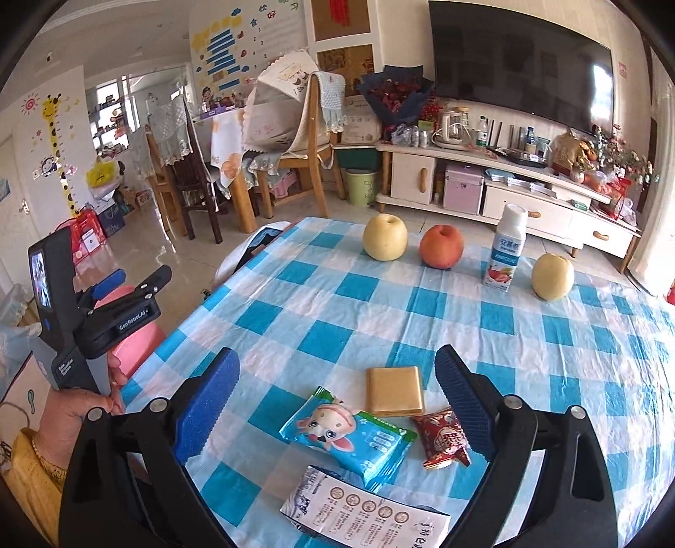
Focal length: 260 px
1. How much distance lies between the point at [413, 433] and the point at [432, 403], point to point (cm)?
4.6
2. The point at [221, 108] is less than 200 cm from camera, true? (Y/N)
Y
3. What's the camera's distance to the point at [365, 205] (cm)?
169.6
